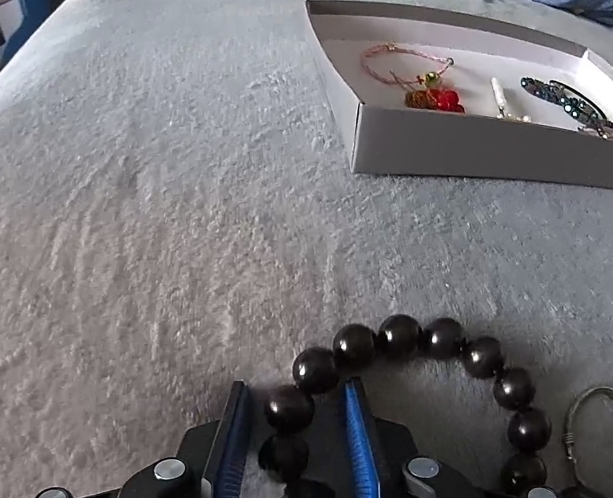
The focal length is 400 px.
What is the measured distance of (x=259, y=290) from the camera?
0.448 ft

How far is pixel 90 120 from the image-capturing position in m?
0.206

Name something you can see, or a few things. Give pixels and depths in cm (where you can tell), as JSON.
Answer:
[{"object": "shallow grey box", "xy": [492, 153], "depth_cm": 17.0}, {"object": "black bead bracelet", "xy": [398, 332]}, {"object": "red-charm cord bracelet", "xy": [428, 95]}]

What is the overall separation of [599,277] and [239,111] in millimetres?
204

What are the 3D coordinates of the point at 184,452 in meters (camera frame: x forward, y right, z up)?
(0.081, -0.028, -0.047)

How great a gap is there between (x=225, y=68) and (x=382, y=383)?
22.9 cm

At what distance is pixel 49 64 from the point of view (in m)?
0.263

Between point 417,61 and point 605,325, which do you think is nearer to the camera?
point 605,325

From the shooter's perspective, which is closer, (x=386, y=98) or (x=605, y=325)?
(x=605, y=325)

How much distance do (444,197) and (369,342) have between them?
88 mm

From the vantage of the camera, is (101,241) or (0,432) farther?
(101,241)

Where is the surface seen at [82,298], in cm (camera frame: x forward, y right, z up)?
(12.9, -8.2, -1.6)

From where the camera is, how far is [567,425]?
4.13 inches

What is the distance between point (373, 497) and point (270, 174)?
0.465ft

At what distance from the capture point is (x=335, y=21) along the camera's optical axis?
11.16 inches

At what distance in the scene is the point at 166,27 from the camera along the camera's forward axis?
319mm

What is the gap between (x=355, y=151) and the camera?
0.167m

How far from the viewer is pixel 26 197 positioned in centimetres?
16.2
